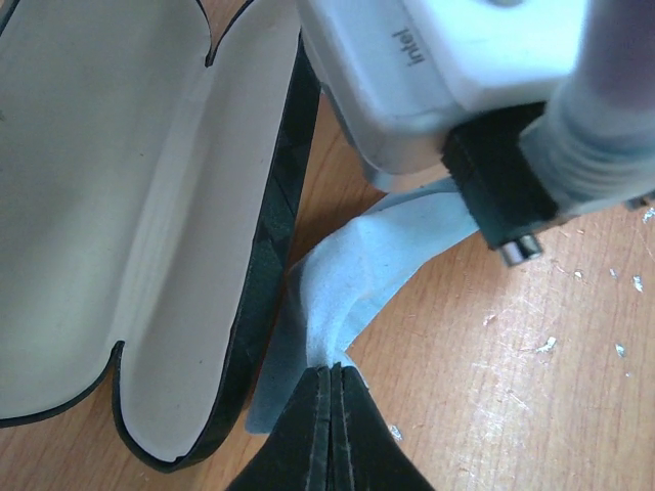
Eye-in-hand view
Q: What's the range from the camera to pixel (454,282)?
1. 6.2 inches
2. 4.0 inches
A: 1.
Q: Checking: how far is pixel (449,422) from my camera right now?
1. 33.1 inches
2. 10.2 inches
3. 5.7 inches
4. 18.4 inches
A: 3.
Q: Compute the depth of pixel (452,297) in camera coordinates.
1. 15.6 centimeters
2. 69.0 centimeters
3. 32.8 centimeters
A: 1.
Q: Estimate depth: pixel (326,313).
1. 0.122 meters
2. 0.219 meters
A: 1.
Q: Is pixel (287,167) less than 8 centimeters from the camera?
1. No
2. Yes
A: 1.
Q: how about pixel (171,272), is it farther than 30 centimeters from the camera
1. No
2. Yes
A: 1.
